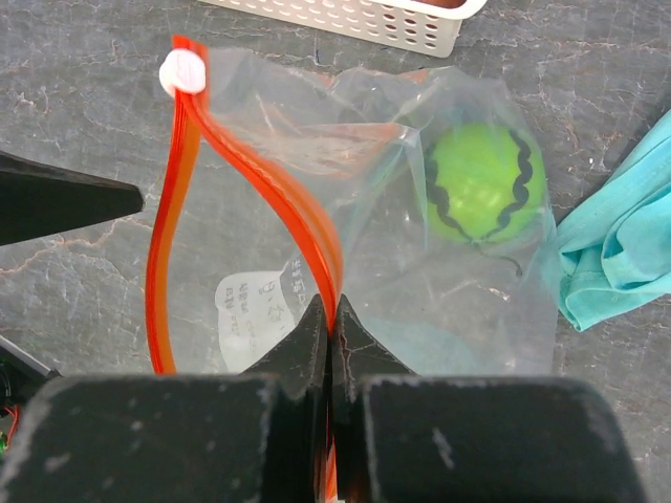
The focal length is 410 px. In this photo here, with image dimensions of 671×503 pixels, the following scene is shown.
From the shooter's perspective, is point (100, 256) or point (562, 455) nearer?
point (562, 455)

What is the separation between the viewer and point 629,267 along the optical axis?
0.268m

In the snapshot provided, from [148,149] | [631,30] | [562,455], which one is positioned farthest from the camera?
[148,149]

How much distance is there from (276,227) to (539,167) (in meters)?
0.215

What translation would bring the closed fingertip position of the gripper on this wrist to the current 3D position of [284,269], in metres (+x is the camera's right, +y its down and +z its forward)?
(-0.042, -0.002, 0.205)

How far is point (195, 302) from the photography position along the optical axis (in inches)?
14.63

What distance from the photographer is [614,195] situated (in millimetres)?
295

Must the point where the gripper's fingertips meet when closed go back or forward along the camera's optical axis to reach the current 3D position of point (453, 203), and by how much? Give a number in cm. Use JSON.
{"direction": "forward", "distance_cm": 16.8}

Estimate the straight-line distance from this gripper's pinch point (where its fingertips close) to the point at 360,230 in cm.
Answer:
19.3

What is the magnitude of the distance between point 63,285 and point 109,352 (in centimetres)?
8.1

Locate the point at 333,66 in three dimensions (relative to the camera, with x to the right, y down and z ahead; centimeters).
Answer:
(-0.1, -15.5, 33.8)

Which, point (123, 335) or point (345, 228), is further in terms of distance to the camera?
point (123, 335)

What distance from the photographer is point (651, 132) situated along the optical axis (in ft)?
0.935

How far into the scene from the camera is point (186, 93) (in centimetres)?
14.6

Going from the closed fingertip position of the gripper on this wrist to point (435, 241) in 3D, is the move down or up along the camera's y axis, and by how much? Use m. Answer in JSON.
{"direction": "up", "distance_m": 0.026}

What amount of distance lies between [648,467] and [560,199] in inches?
8.45

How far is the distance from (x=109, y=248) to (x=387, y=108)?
11.25 inches

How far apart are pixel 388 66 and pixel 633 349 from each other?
29.0 cm

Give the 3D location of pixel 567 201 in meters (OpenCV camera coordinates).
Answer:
(0.177, -0.039, 0.310)

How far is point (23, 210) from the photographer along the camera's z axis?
0.449ft

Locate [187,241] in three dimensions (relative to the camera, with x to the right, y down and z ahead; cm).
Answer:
(-13.4, -1.0, 37.0)

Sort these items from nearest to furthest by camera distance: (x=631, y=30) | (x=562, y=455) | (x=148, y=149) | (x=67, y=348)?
(x=562, y=455) < (x=631, y=30) < (x=148, y=149) < (x=67, y=348)

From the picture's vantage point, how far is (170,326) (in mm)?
377

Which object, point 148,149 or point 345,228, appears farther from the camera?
point 148,149

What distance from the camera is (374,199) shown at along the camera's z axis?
0.334 metres

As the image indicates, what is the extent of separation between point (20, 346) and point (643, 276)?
549 millimetres

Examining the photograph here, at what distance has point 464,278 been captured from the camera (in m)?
0.325
